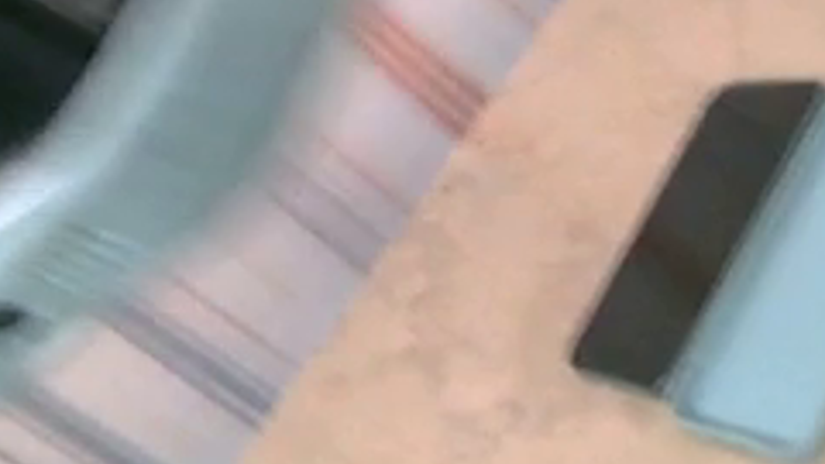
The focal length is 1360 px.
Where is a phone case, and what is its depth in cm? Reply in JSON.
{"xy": [806, 304], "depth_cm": 48.5}
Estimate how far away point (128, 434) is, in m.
0.797
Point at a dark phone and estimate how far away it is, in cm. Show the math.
Pixel: (723, 177)
Opposite edges: (609, 378), (774, 85)
Size in the image = √((774 - 609)² + (378 - 85)²) = 336 px
True size ≈ 14.4 cm
Distance = focal length · true size / size in the image = 1360 · 14.4 / 336 = 58.3 cm
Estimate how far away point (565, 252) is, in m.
0.635
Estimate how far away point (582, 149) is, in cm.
68.0
